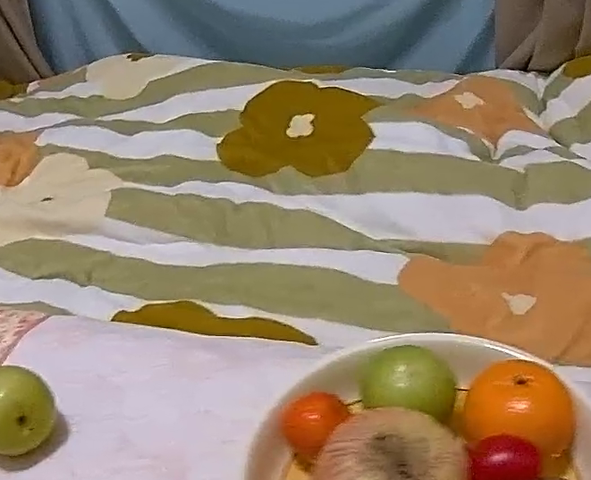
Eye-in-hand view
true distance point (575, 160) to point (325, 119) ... 38.9 cm
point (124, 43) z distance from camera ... 167.2 cm
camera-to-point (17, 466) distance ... 36.8 cm
